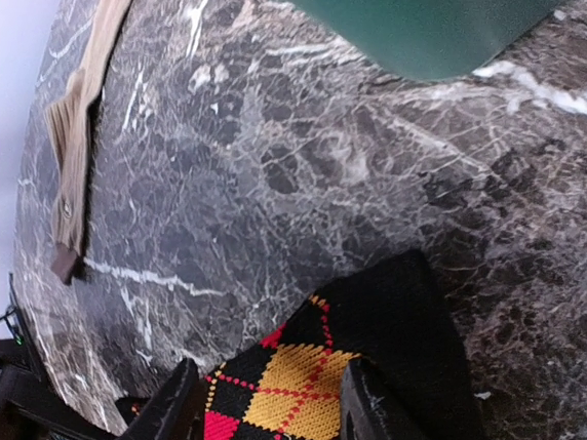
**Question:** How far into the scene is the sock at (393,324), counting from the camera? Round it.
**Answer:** I'd estimate 8 centimeters.

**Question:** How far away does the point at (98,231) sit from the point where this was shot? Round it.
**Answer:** Somewhere near 22 centimeters.

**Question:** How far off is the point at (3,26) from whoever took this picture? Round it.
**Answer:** Depth: 38 centimeters.

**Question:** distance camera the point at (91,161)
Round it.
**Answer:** The camera is 23 centimeters from the point at (91,161).

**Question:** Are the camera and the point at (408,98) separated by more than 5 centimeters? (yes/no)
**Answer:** yes

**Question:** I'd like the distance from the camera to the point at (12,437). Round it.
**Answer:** 11 centimeters, roughly.

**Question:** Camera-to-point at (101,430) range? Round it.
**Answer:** 13 centimeters.

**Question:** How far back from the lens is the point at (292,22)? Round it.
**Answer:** About 12 centimeters.

